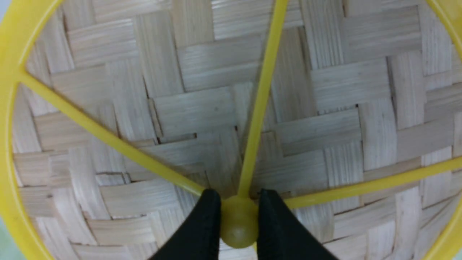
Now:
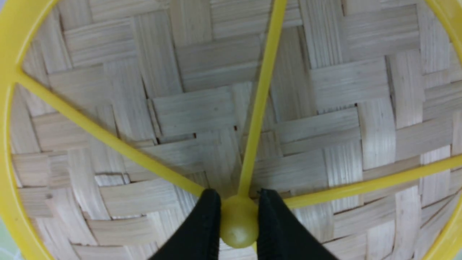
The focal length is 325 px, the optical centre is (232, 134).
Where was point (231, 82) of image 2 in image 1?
moved
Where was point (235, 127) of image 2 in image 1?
moved
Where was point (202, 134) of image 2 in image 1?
moved
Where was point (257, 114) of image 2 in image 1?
moved
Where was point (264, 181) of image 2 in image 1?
moved
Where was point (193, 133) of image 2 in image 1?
moved
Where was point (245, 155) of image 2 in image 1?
moved
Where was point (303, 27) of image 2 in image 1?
moved
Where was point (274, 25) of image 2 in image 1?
moved
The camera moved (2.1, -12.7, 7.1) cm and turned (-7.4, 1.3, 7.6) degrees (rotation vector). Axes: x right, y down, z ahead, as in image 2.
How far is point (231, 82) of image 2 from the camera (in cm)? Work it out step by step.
Same point in image 1: it moved, so can't triangulate
Estimated depth ≈ 11.5 cm
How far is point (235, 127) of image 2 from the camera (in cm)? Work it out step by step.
Same point in image 1: it moved, so can't triangulate
Estimated depth ≈ 11.6 cm
